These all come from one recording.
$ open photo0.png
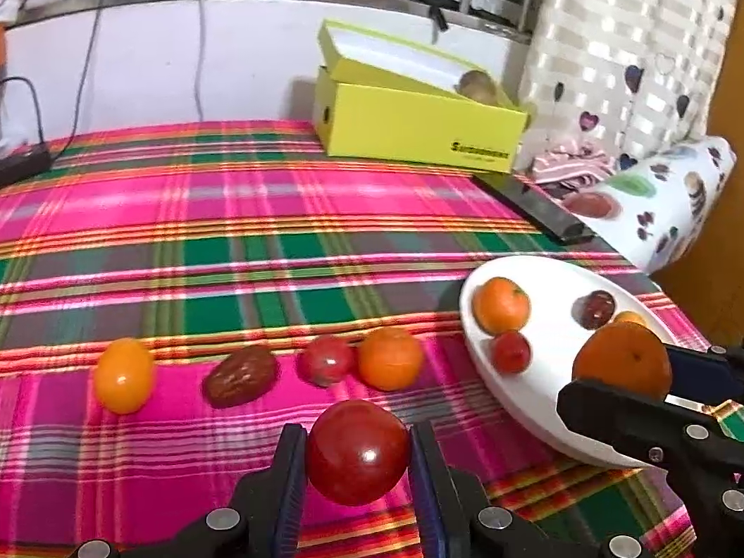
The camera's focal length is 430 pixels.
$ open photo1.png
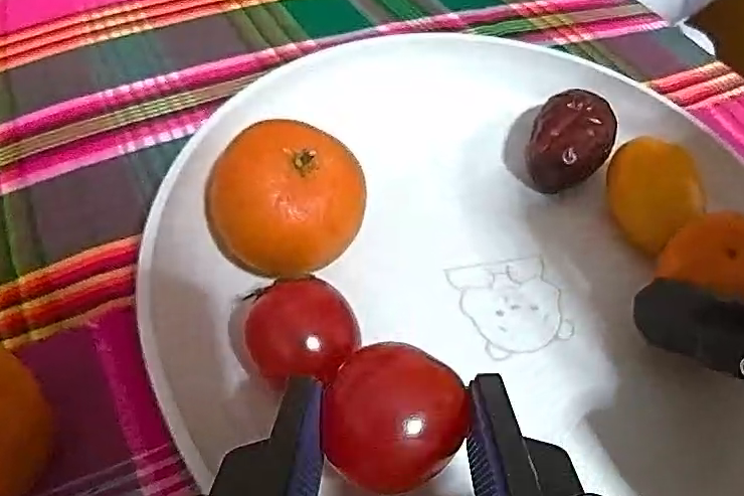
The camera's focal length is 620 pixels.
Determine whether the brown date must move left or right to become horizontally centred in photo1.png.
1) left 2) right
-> 1) left
